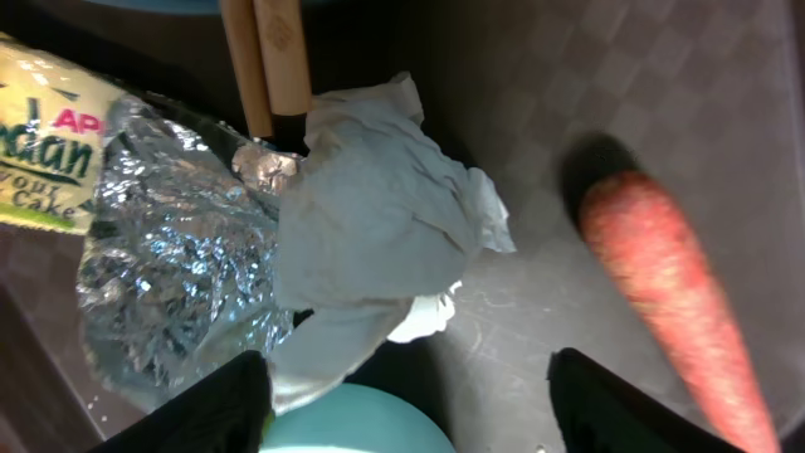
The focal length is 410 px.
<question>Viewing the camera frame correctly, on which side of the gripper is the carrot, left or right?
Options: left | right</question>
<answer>right</answer>
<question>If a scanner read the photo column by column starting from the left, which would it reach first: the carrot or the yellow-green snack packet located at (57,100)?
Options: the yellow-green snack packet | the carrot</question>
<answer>the yellow-green snack packet</answer>
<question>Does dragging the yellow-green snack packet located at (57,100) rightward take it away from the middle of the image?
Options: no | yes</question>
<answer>no</answer>
